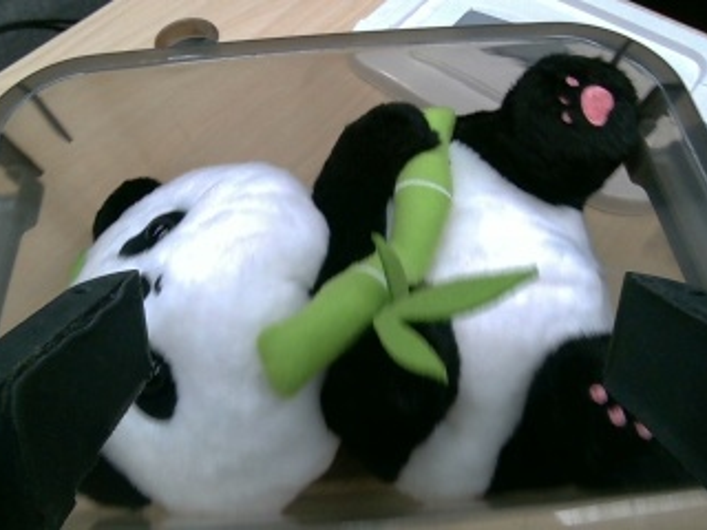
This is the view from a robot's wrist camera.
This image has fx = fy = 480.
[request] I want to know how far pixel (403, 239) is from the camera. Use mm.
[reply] 150 mm from the camera.
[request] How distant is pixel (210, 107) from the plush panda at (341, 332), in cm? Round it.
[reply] 11 cm or so.
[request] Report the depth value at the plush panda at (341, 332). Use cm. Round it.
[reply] 13 cm or so.
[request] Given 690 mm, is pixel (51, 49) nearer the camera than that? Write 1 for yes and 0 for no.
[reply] 1
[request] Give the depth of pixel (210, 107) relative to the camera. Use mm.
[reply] Around 185 mm.
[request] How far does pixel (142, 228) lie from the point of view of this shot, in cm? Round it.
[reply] Depth: 16 cm.
